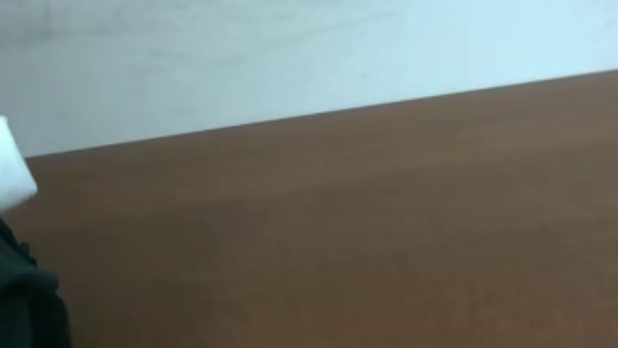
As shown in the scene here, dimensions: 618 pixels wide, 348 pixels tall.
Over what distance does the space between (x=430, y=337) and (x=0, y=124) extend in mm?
249

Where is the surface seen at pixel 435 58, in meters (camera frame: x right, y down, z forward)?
(0.132, -0.121, 0.637)

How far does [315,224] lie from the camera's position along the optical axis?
45.1 cm

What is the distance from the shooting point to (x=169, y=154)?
1.930 feet

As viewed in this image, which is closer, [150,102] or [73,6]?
[73,6]

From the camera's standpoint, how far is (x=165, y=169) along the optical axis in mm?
560

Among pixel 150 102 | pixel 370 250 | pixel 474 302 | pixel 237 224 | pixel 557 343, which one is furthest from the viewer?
pixel 150 102

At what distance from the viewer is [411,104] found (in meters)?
0.638

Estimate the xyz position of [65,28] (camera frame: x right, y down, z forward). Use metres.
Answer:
(-0.234, -0.139, 0.575)

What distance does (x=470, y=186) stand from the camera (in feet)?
1.572

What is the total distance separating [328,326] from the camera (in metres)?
0.354

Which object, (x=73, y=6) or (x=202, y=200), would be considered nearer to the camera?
(x=202, y=200)

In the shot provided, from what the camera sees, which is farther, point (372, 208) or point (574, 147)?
point (574, 147)

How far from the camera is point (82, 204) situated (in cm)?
51.4

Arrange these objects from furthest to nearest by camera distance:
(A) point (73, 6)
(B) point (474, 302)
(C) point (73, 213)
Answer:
(A) point (73, 6), (C) point (73, 213), (B) point (474, 302)

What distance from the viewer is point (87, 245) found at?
456 mm

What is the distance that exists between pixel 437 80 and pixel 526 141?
5.63 inches

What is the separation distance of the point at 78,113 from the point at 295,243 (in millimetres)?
311

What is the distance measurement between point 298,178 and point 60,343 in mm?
272

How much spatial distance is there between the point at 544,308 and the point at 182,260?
24.2 centimetres

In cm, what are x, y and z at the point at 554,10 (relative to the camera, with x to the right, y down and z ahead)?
(25.3, -16.9, 63.1)

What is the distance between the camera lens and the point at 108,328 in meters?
0.369

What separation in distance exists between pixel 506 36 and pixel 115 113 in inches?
16.31
